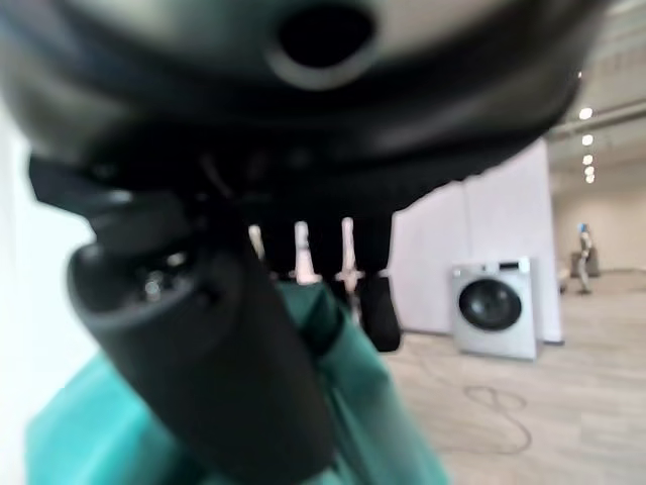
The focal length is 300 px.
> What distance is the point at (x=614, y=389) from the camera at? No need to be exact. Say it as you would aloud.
one hundred twenty-two centimetres
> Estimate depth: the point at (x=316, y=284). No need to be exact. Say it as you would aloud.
nine centimetres
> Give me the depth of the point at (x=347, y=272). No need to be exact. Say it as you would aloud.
twelve centimetres
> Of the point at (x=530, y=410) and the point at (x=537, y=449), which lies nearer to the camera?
the point at (x=537, y=449)
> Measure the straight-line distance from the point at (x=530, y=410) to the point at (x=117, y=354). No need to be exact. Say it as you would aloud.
one hundred fifty-three centimetres
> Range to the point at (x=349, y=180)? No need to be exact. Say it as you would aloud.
six centimetres
